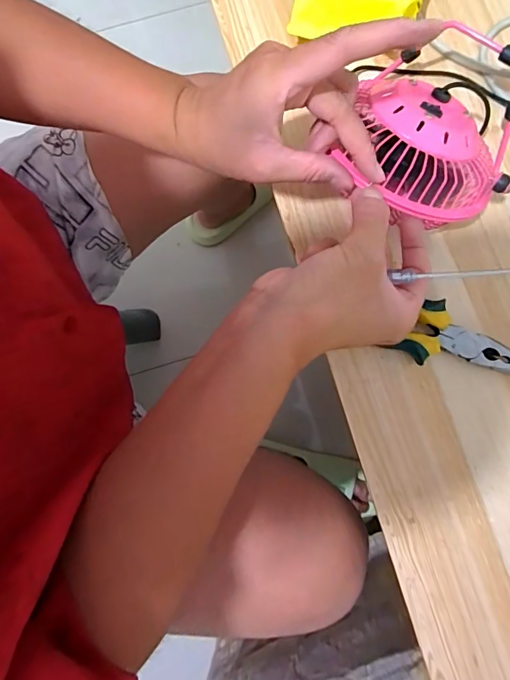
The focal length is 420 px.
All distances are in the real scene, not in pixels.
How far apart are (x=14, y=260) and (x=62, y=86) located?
4.42 inches

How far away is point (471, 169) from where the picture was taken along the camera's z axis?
0.246m

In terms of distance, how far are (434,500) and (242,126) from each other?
0.290m

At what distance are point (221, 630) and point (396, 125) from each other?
0.367 metres

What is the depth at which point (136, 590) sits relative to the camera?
0.233 metres

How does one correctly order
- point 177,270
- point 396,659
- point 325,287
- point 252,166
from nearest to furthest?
1. point 325,287
2. point 252,166
3. point 396,659
4. point 177,270

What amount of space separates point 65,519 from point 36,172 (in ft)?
0.989

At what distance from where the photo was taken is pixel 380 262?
0.214 metres

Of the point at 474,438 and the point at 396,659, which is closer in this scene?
the point at 474,438

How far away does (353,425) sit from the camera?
331mm

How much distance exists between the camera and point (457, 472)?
0.324 metres

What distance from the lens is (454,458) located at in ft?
1.063

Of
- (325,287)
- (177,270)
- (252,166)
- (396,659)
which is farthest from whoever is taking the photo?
(177,270)

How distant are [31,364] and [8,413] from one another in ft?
0.125

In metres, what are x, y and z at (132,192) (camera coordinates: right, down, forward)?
(-0.115, -0.142, 0.387)

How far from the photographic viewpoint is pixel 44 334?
12.40 inches

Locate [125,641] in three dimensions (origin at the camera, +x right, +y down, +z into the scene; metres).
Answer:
(-0.063, 0.144, 0.238)

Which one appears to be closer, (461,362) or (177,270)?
(461,362)

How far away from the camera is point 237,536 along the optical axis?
325 millimetres

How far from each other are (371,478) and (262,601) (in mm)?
110

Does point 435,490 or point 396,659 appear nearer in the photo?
point 435,490

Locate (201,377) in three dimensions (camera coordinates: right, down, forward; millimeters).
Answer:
(-28, 17, 233)

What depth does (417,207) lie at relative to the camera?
0.247 meters
